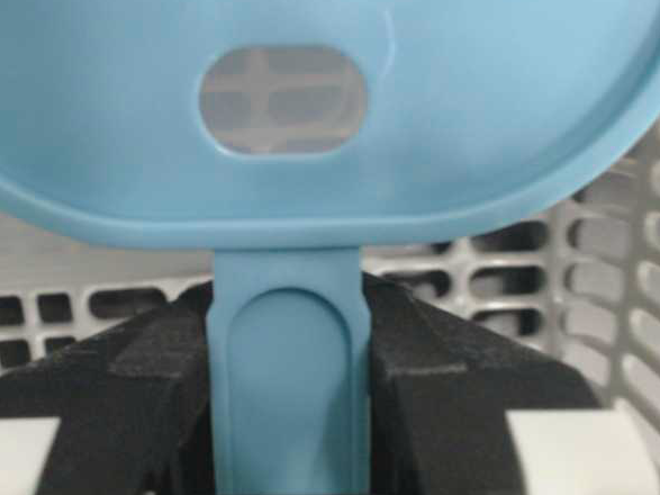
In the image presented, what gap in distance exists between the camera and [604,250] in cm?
21.4

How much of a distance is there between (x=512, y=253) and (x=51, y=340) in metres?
0.14

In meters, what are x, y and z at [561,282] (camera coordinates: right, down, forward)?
(0.071, 0.011, 0.221)

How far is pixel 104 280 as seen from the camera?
0.22 m

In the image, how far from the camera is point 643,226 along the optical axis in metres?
0.20

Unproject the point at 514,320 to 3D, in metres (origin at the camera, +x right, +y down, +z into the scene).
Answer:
(0.058, 0.023, 0.229)

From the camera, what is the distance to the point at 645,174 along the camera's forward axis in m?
0.19

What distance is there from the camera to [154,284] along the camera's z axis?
217 millimetres

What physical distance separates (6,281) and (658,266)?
0.610ft

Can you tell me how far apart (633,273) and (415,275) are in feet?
0.21

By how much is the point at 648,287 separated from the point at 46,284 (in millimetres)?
175

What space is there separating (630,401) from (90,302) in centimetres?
16.3

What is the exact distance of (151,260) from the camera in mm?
217

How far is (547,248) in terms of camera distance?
8.56 inches

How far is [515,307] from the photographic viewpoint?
0.733ft

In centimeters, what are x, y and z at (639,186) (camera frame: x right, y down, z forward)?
(8.4, -1.7, 19.7)

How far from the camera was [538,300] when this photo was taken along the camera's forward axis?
8.77 inches

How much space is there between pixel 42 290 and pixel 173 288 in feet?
0.13
